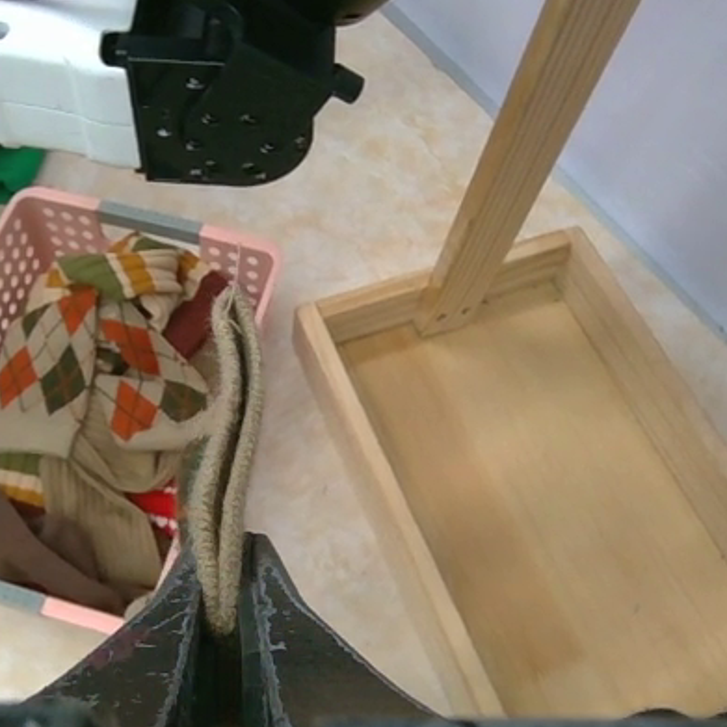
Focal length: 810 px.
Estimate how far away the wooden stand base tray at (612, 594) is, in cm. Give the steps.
True size: about 24.0 cm
Edge pixels: (396, 566), (703, 419)
Size in the image = sqrt((703 - 396)^2 + (566 - 419)^2) = 340 px
Distance from the camera = focal length * true size / size in the image = 810 * 24.0 / 340 = 57.2 cm
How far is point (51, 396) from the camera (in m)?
0.55
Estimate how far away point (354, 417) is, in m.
0.55
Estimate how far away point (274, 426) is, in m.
0.61
